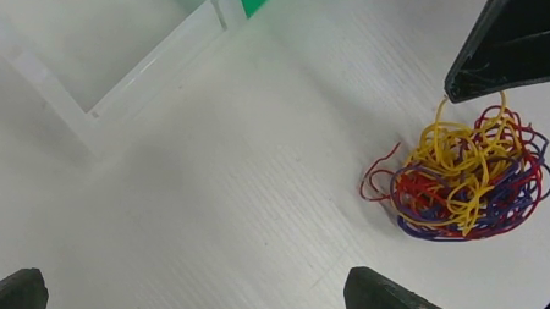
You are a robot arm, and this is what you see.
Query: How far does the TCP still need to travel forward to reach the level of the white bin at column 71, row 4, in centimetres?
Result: 22.2
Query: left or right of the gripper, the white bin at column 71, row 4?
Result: left
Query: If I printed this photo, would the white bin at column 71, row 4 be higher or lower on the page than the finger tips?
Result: higher
